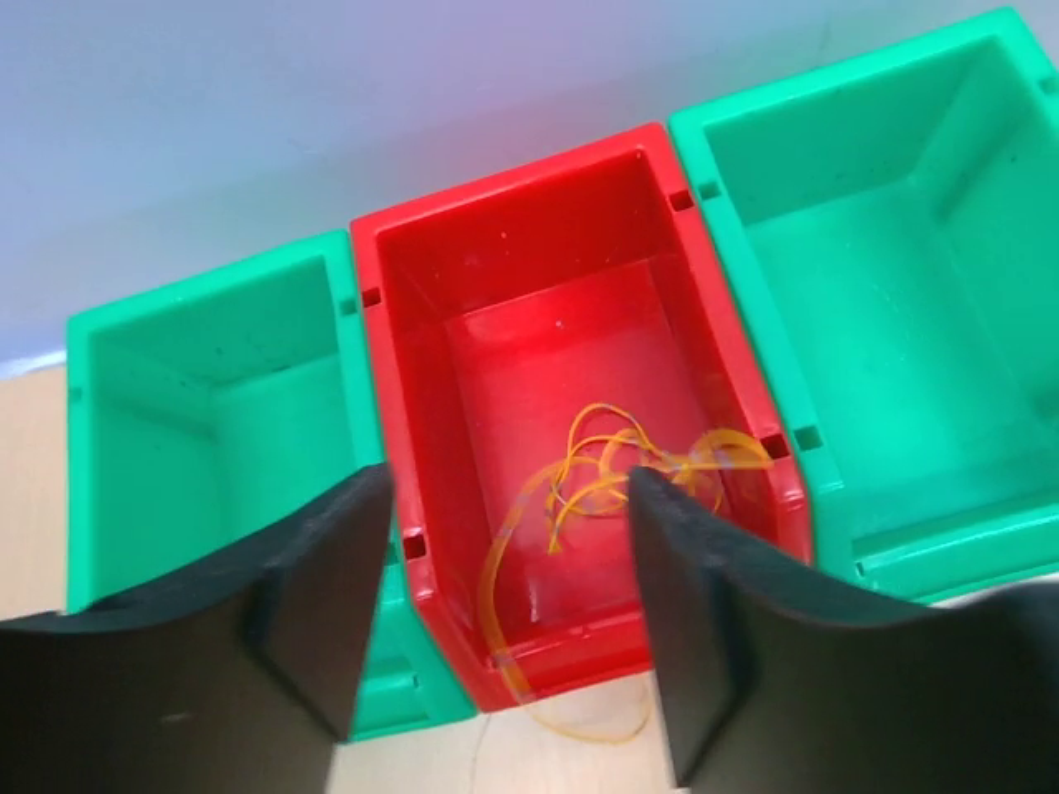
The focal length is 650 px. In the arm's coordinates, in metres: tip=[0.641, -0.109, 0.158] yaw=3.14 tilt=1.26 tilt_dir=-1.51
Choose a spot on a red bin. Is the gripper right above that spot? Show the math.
Red bin: at (538, 290)
Going straight down, the gripper lands at: (577, 551)
Error right in the image ≈ -0.013 m
Error up in the image ≈ 0.117 m
Image right, in the arm's axes = (cos(yaw), sin(yaw)) = (cos(3.14), sin(3.14)) = (-1.000, 0.002)
Image up, in the arm's axes = (-sin(yaw), cos(yaw)) = (-0.002, -1.000)
Move = error right × image right + error up × image up = -0.013 × (-1.000, 0.002) + 0.117 × (-0.002, -1.000) = (0.013, -0.117) m
Goal = tip + move = (0.641, -0.109) + (0.013, -0.117) = (0.654, -0.226) m
Distance to move = √(0.013² + (-0.117)²) = 0.118 m
Lined up (within 0.02 m)? 0.118 ≥ 0.02, so no
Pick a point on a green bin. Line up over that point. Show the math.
Green bin: at (222, 396)
Going straight down, the gripper lands at: (577, 551)
Error right in the image ≈ -0.170 m
Error up in the image ≈ 0.079 m
Image right, in the arm's axes = (cos(yaw), sin(yaw)) = (cos(3.14), sin(3.14)) = (-1.000, 0.002)
Image up, in the arm's axes = (-sin(yaw), cos(yaw)) = (-0.002, -1.000)
Move = error right × image right + error up × image up = -0.170 × (-1.000, 0.002) + 0.079 × (-0.002, -1.000) = (0.170, -0.079) m
Goal = tip + move = (0.641, -0.109) + (0.170, -0.079) = (0.811, -0.188) m
Distance to move = √(0.170² + (-0.079)²) = 0.187 m
Lined up to begin with (within 0.02 m)? 0.187 ≥ 0.02, so no
